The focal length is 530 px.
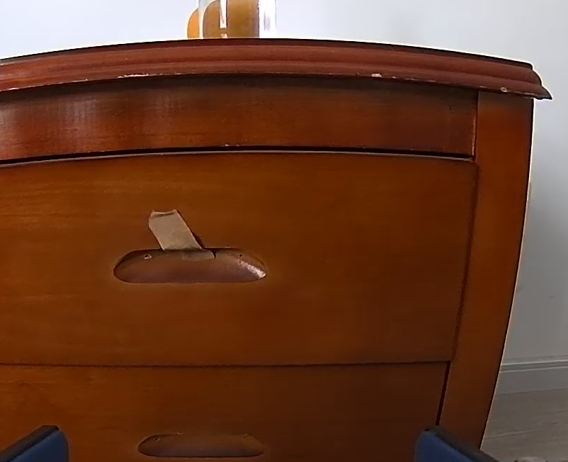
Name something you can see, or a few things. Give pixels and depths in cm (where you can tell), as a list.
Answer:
- orange [194,25]
- brown wooden nightstand [201,280]: 34.9 cm

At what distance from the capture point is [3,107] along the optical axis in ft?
1.035

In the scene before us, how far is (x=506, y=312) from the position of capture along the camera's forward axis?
1.232 ft

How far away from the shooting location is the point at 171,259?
0.344m

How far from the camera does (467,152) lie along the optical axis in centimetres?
34.7

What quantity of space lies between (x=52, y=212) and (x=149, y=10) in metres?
0.457

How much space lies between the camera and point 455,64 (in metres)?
0.315

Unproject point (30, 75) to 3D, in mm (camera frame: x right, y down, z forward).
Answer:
(-155, -101, 293)

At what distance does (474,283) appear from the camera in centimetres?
36.6

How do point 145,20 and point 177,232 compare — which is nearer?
point 177,232

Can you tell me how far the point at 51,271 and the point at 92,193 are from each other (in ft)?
0.210

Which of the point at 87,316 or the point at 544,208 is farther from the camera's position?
the point at 544,208

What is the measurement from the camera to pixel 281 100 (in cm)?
33.1

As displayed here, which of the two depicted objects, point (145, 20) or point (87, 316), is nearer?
point (87, 316)

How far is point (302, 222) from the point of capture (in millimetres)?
345

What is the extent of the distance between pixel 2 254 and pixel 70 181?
74 millimetres

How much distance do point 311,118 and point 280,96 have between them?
0.080 feet

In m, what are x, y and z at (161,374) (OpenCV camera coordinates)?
(-0.089, 0.103, 0.366)
